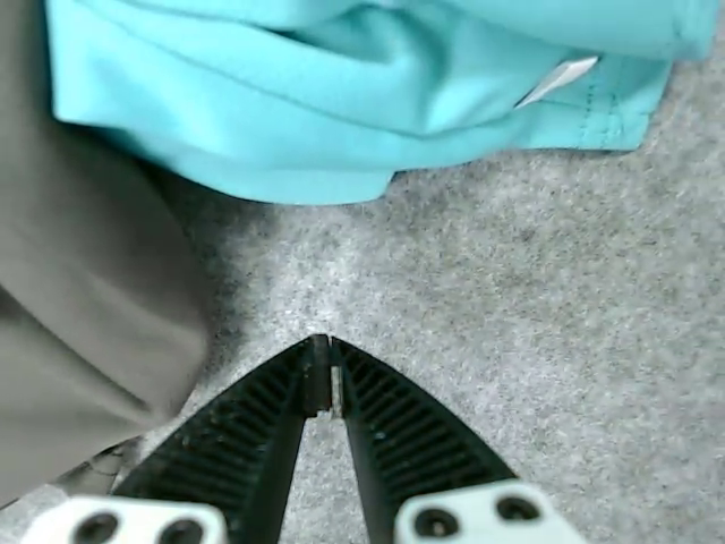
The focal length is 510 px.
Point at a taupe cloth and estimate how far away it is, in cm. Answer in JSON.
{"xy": [104, 325], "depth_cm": 12.3}
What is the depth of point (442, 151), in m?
0.11
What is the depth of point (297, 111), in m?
0.09
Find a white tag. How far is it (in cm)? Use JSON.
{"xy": [570, 70], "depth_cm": 11.2}
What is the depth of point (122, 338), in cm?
12.6
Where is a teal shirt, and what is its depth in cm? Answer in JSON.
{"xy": [273, 101], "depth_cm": 8.4}
